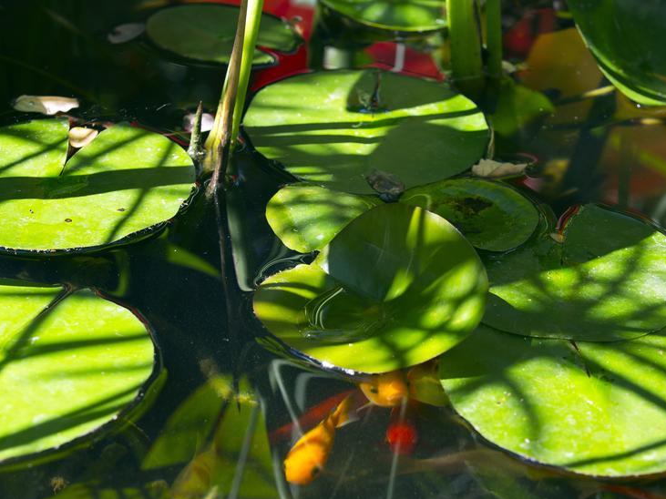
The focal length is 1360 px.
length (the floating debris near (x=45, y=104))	4.7 centimetres.
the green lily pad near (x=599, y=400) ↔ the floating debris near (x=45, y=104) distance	48.4 centimetres.
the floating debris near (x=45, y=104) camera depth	99.6 centimetres.
